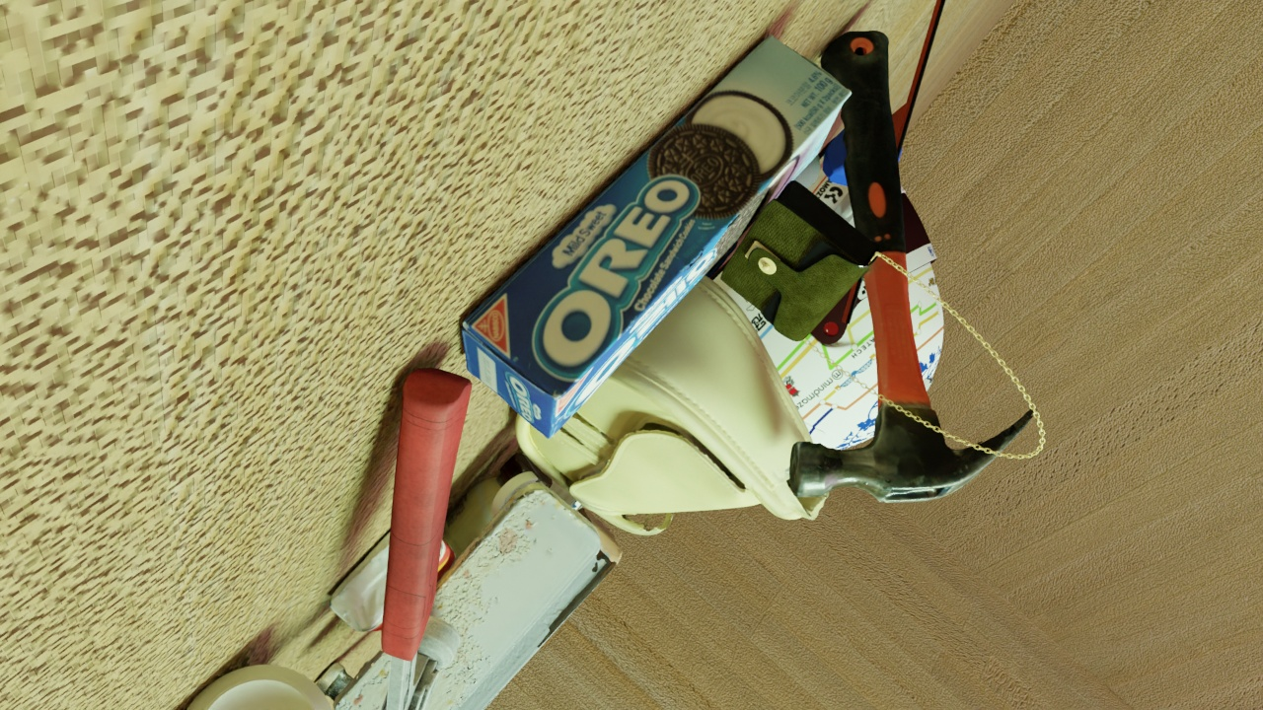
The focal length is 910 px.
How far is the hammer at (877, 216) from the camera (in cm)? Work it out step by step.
Opposite edges: (883, 35), (848, 487)
Actual size across the view ≈ 27.9 cm
Size in pixels = √((883 − 848)² + (487 − 35)²) = 453 px
Distance from the camera = focal length × actual size / size in pixels = 910 × 27.9 / 453 = 56.0 cm
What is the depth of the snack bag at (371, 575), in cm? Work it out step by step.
Opposite edges: (350, 628), (443, 541)
Actual size across the view ≈ 8.7 cm
Size in pixels = √((443 − 350)² + (628 − 541)²) = 127 px
Distance from the camera = focal length × actual size / size in pixels = 910 × 8.7 / 127 = 62.3 cm
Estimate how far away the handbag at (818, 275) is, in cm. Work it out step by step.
Opposite edges: (768, 205), (930, 383)
Actual size across the view ≈ 12.1 cm
Size in pixels = √((930 − 768)² + (383 − 205)²) = 241 px
Distance from the camera = focal length × actual size / size in pixels = 910 × 12.1 / 241 = 45.7 cm
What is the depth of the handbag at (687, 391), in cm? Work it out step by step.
Opposite edges: (544, 474), (749, 320)
Actual size across the view ≈ 16.6 cm
Size in pixels = √((749 − 544)² + (474 − 320)²) = 256 px
Distance from the camera = focal length × actual size / size in pixels = 910 × 16.6 / 256 = 59.0 cm
